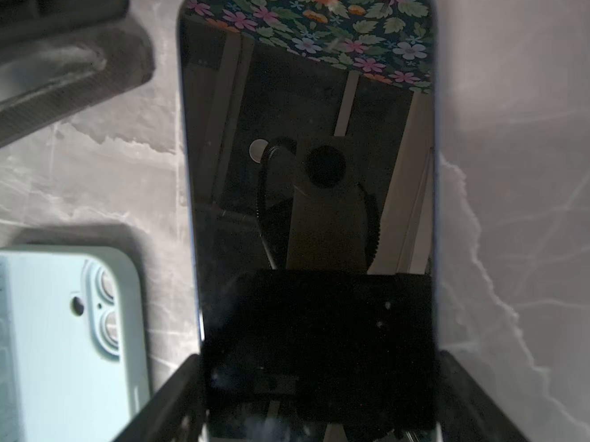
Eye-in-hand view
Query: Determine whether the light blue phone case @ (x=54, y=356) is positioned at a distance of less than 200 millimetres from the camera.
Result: Yep.
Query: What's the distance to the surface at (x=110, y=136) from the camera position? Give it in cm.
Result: 11.8 centimetres.
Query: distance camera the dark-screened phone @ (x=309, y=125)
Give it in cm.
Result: 9.3 centimetres.
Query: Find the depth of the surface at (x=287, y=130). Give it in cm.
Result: 9.5 centimetres.
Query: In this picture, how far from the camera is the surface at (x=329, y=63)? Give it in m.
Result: 0.090 metres.
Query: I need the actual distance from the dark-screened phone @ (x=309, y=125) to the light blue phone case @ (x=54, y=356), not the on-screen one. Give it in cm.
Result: 14.3 centimetres.
